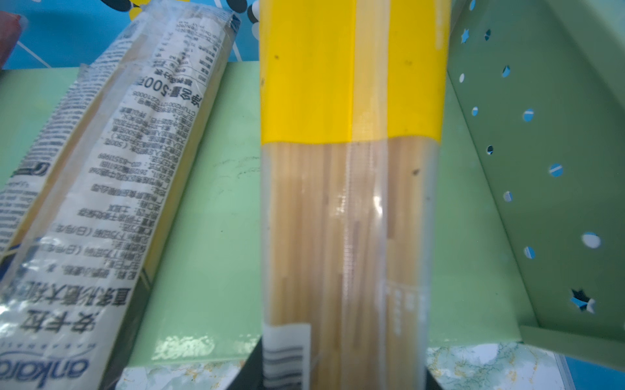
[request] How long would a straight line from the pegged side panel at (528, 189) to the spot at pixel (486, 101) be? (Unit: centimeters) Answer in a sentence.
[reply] It's about 5.8 centimetres.
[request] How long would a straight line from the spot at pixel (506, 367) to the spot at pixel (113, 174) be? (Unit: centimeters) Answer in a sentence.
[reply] It's about 50.7 centimetres.
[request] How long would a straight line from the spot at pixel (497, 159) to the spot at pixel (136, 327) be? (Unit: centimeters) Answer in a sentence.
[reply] It's about 21.3 centimetres.
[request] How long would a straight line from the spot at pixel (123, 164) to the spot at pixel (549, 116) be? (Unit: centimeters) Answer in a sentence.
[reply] It's about 21.0 centimetres.
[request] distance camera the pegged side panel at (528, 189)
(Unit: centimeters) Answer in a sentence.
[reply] It's roughly 11.4 centimetres from the lens.
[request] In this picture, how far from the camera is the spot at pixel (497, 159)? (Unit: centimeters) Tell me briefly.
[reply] Depth: 13.3 centimetres.
